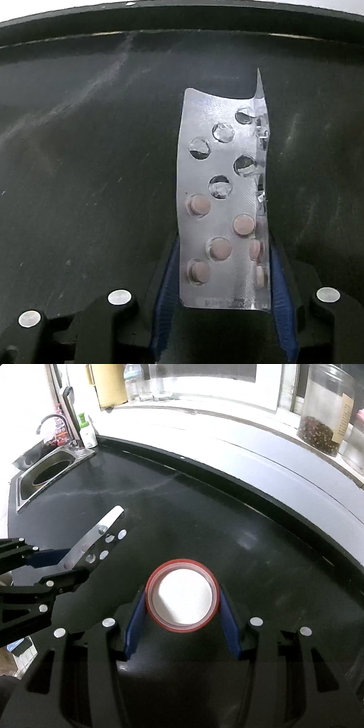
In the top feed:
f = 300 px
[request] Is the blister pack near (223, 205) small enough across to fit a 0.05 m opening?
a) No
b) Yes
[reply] b)
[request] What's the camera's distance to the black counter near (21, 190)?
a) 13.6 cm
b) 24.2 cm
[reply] b)
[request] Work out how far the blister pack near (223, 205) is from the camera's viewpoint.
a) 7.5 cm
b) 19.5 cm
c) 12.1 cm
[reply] c)
